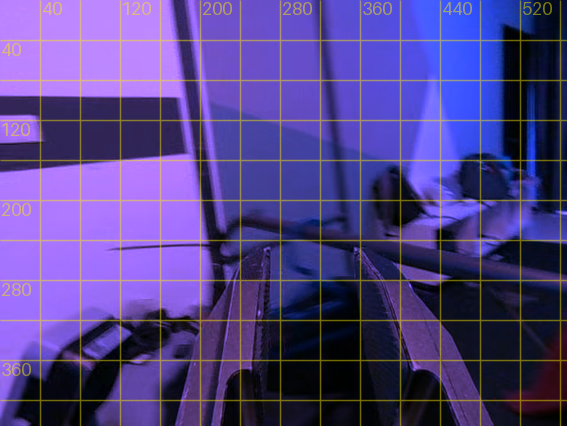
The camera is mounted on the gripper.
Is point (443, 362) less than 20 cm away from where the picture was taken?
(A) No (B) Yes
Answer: B
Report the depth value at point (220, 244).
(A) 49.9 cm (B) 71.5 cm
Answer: A
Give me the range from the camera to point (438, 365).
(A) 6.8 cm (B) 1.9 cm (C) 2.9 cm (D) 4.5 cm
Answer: A
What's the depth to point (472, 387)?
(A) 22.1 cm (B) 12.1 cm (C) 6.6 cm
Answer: C
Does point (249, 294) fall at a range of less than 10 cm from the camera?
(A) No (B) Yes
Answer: B
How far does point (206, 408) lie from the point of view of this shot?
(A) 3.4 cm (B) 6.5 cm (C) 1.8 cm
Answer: B
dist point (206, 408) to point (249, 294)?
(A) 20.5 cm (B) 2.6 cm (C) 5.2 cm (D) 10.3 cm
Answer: B
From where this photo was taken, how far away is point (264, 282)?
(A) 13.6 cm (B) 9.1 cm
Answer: B
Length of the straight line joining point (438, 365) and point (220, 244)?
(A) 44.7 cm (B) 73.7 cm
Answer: A
